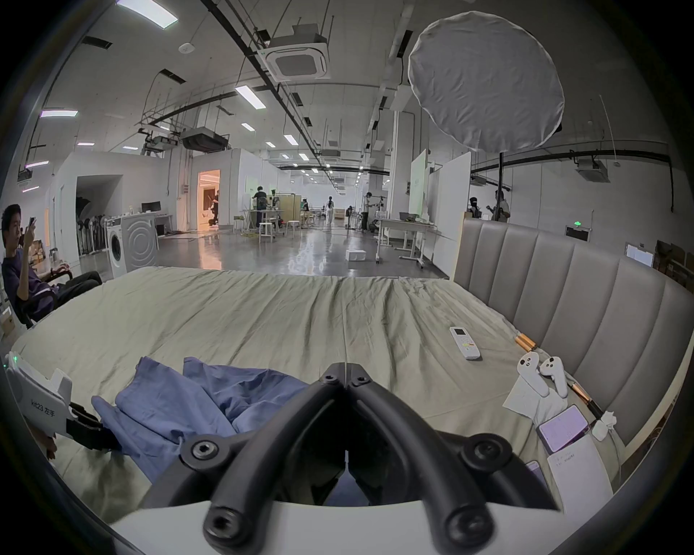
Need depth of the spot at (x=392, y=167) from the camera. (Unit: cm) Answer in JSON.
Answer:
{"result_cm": 531.7}
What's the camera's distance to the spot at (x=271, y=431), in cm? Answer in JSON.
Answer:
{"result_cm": 5.3}
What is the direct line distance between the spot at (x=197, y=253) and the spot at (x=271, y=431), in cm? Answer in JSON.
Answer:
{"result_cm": 459.7}
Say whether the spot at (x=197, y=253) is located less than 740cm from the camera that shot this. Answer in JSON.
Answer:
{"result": true}
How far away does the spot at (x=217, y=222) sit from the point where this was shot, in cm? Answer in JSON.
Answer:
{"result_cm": 636.7}
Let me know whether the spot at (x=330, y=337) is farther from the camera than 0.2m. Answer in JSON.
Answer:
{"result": true}
